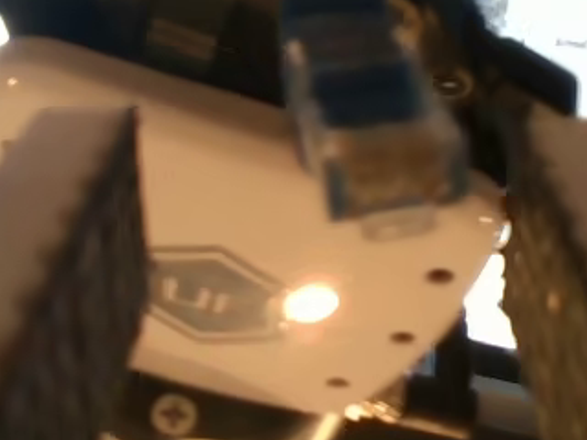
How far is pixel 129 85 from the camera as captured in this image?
0.599ft

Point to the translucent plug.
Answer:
(365,110)

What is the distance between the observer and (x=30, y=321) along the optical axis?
0.084 meters

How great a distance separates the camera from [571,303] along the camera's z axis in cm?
9.5

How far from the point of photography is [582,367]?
92 mm

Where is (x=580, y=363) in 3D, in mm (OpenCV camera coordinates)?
(24, 12, 92)

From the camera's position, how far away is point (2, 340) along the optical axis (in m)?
0.080

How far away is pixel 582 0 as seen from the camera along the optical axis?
2.375 m

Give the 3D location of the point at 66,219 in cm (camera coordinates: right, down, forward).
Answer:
(-2.0, 0.0, 9.8)

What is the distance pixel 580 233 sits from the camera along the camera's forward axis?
0.096 m

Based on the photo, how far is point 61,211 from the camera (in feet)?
0.326
